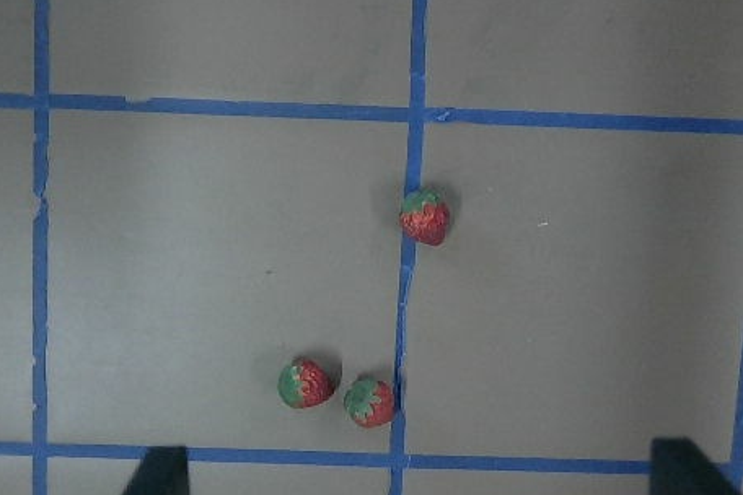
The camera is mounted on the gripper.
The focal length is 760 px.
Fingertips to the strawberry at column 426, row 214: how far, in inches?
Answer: 12.4 inches
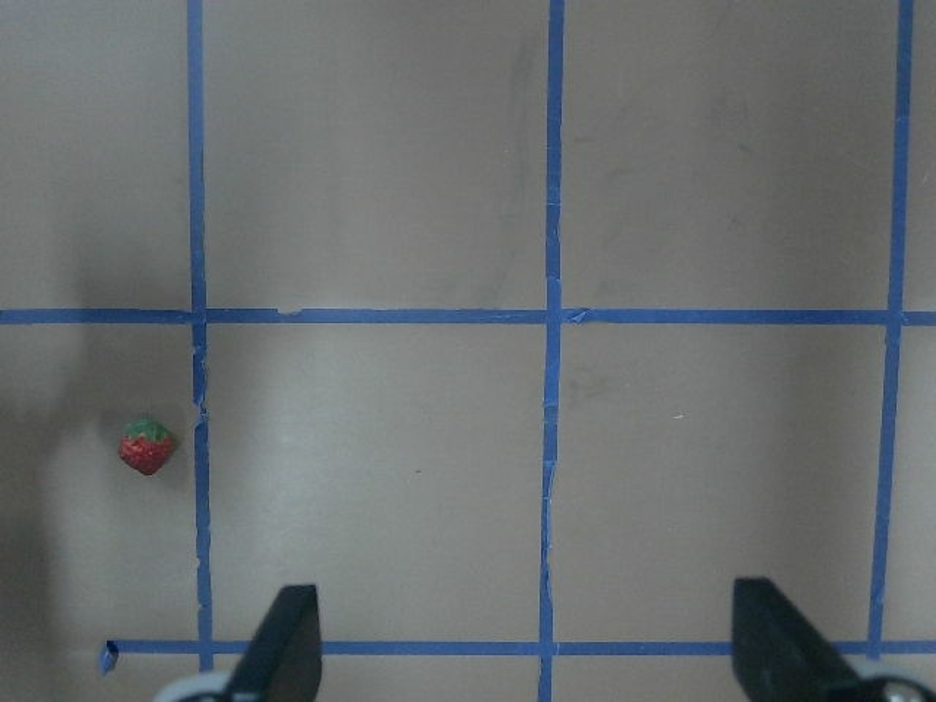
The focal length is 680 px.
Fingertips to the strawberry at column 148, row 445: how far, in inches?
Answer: 14.2 inches
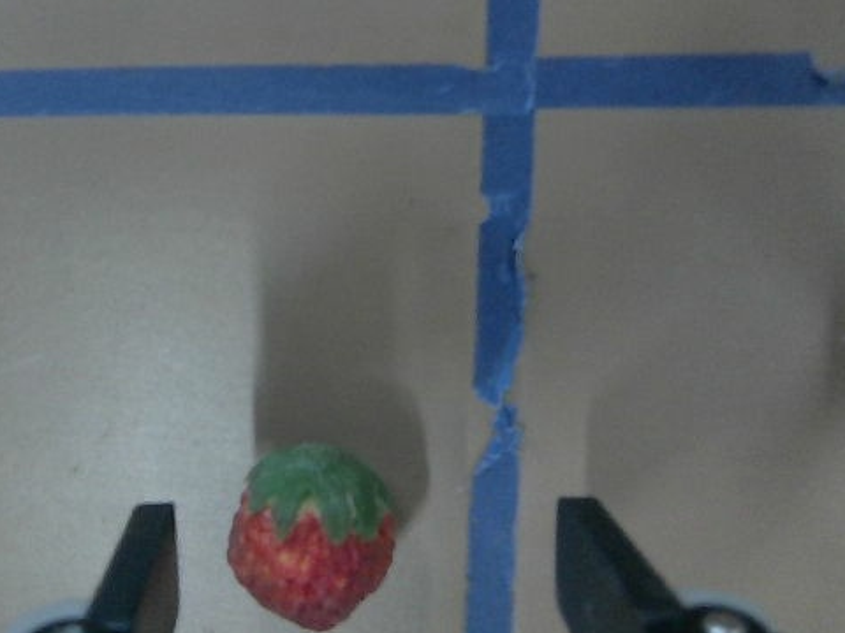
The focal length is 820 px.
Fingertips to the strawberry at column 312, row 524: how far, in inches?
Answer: 0.8 inches
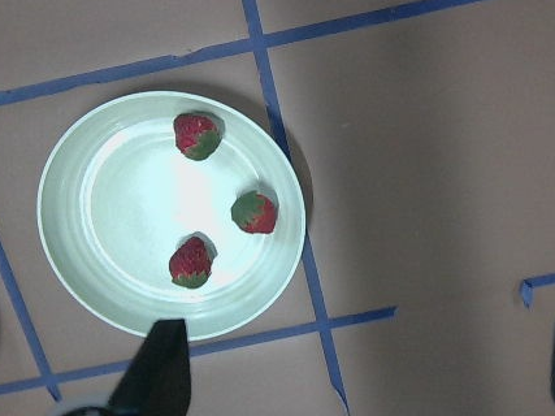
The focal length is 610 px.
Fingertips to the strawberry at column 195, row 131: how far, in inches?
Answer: 11.5 inches
